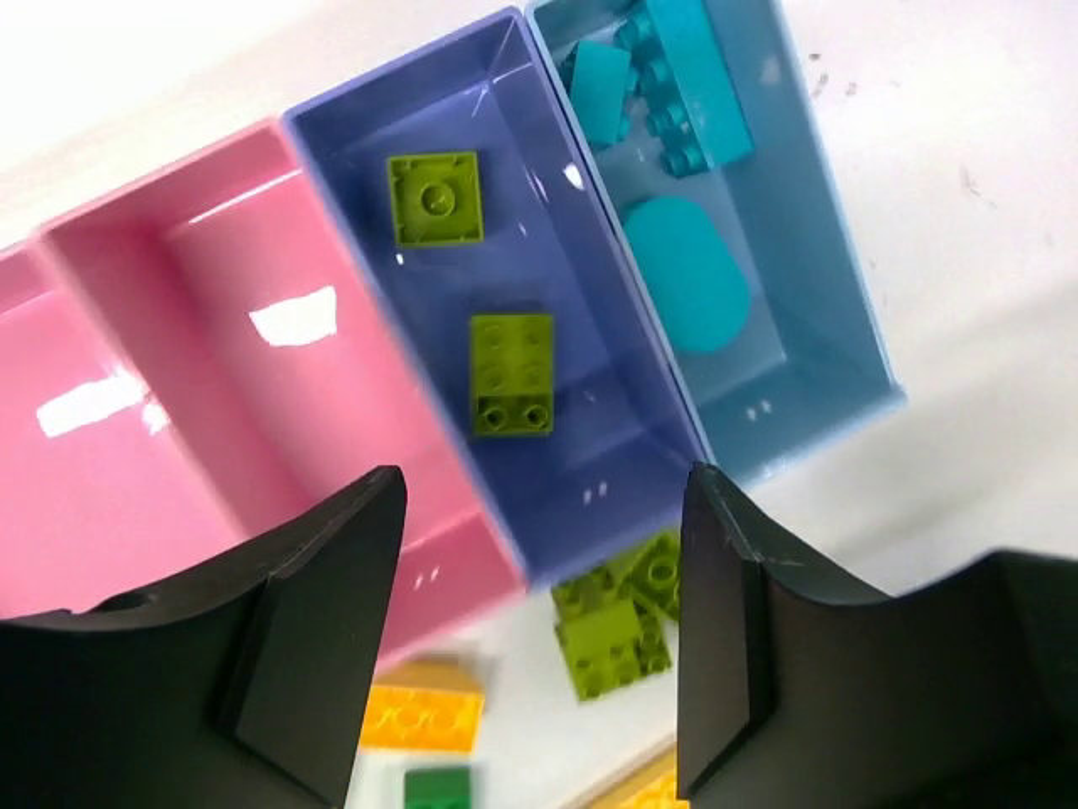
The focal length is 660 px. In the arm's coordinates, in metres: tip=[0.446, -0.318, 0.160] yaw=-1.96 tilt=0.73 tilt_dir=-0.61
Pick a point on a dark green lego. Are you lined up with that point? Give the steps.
Dark green lego: pixel (511, 344)
Going straight down, the gripper lands at: (470, 402)
Gap right in the picture ≈ 0.016 m
Gap up in the picture ≈ 0.023 m
Picture right, in the arm's axes = (cos(yaw), sin(yaw)) = (cos(-1.96), sin(-1.96)) = (-0.379, -0.925)
Picture up, in the arm's axes = (-sin(yaw), cos(yaw)) = (0.925, -0.379)
Move = gap right · picture right + gap up · picture up = 0.016 · (-0.379, -0.925) + 0.023 · (0.925, -0.379) = (0.015, -0.024) m
New position = tip + move = (0.446, -0.318) + (0.015, -0.024) = (0.461, -0.342) m
Length of the move = √(0.015² + (-0.024)²) = 0.028 m
Lined up (within 0.02 m)? 0.028 ≥ 0.02, so no
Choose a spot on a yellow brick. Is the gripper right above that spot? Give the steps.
Yellow brick: pixel (425, 708)
Going straight down, the gripper lands at: (470, 402)
Gap right in the picture ≈ -0.021 m
Gap up in the picture ≈ -0.137 m
Picture right, in the arm's axes = (cos(yaw), sin(yaw)) = (cos(-1.96), sin(-1.96)) = (-0.379, -0.925)
Picture up, in the arm's axes = (-sin(yaw), cos(yaw)) = (0.925, -0.379)
Move = gap right · picture right + gap up · picture up = -0.021 · (-0.379, -0.925) + (-0.137) · (0.925, -0.379) = (-0.119, 0.071) m
New position = tip + move = (0.446, -0.318) + (-0.119, 0.071) = (0.327, -0.247) m
Length of the move = √((-0.119)² + 0.071²) = 0.139 m
Lined up (within 0.02 m)? 0.139 ≥ 0.02, so no
